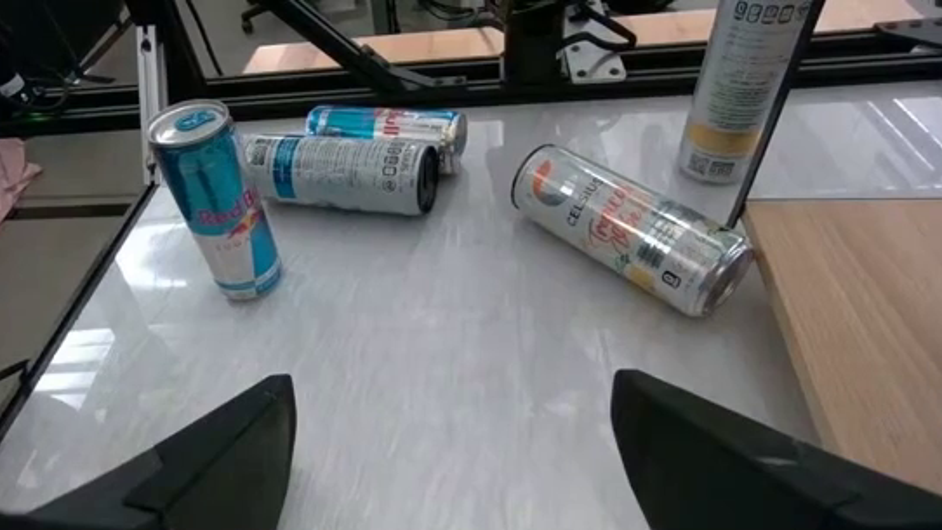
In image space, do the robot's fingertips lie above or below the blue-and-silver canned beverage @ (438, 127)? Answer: Below.
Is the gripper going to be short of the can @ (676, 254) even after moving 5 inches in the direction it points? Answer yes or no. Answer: Yes.
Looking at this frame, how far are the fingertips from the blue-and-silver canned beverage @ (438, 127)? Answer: 14.8 inches.
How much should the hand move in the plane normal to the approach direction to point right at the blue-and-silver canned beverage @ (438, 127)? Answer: Right: 0.8 inches; up: 1.3 inches.
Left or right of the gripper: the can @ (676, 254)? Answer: Right.
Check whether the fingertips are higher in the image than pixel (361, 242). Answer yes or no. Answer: No.
